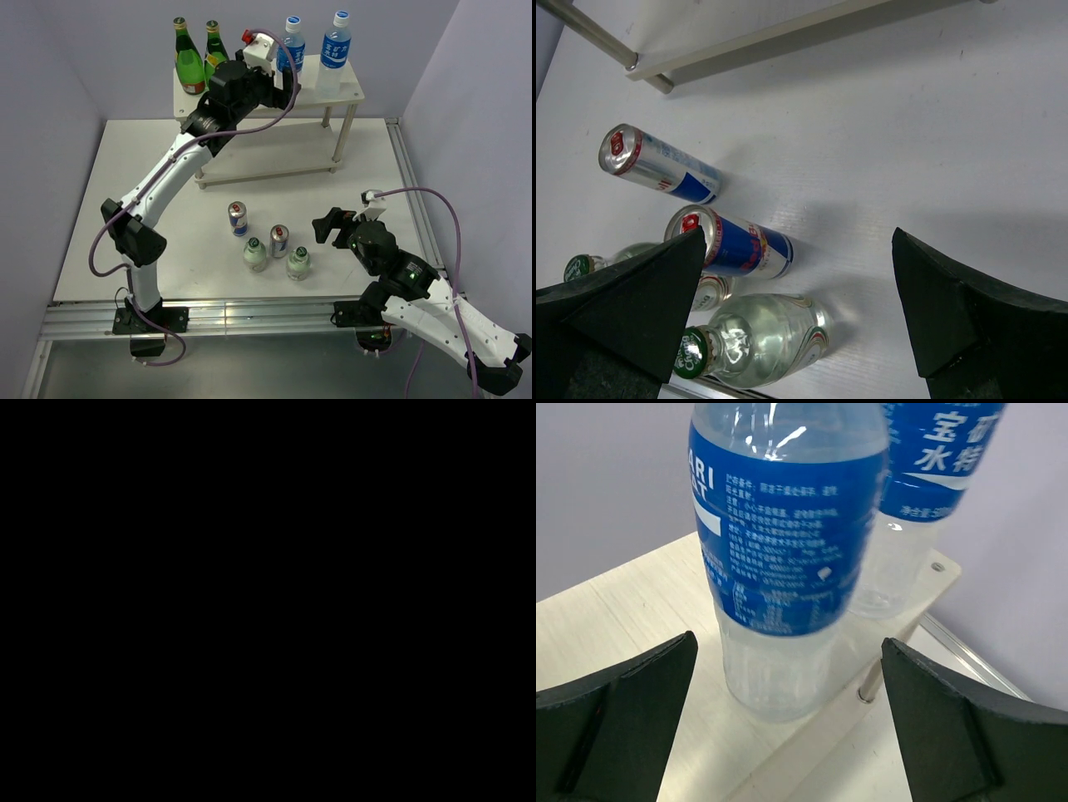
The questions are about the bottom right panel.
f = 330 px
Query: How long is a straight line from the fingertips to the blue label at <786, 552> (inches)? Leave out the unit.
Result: 2.5
